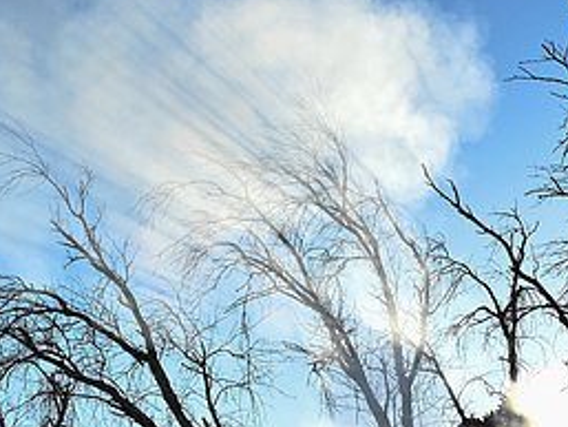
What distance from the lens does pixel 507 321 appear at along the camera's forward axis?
12.0m

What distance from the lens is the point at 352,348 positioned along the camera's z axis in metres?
13.8

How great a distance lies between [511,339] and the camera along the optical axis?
43.2 ft

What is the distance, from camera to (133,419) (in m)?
12.9

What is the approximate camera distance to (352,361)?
45.2ft
